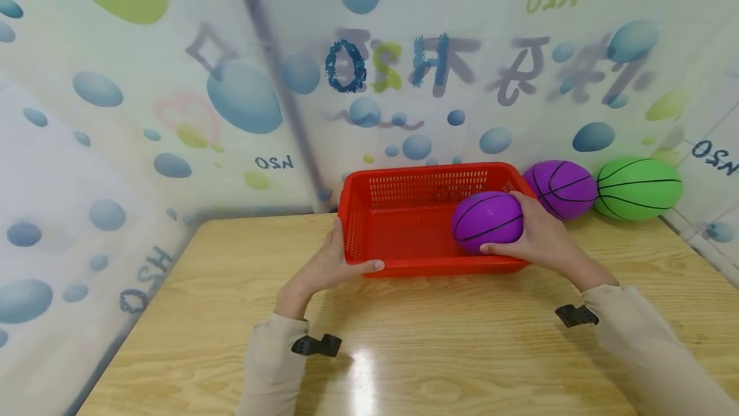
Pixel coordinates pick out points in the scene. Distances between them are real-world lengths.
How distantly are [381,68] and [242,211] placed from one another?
470mm

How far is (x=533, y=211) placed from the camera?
1.284 ft

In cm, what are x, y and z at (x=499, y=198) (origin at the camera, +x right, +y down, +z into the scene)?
(19.6, -1.5, 43.1)

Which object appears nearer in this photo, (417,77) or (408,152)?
(417,77)

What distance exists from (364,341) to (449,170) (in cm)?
39.6

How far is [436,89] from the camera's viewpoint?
478 mm

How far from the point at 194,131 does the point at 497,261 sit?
0.617 m

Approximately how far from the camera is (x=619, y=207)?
1.677 ft

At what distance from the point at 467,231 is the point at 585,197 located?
25.5 cm

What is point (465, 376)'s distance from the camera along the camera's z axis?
37.7 centimetres

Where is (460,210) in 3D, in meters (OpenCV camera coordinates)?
(0.141, 0.005, 0.452)

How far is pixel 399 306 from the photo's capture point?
465 mm

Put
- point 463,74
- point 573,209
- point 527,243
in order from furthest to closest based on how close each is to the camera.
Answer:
point 573,209, point 463,74, point 527,243

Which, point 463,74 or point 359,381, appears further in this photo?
point 463,74

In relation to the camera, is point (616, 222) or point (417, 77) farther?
point (616, 222)

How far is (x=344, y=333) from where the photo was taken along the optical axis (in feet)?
1.455

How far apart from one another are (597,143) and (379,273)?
50.7cm

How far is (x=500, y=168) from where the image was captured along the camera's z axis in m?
0.558

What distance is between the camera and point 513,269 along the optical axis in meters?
0.475

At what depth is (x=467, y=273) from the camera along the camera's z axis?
1.608 ft

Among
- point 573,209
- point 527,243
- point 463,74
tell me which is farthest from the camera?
point 573,209

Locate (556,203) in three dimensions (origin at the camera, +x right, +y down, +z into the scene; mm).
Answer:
(327, -8, 495)

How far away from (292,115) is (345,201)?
19.0 centimetres
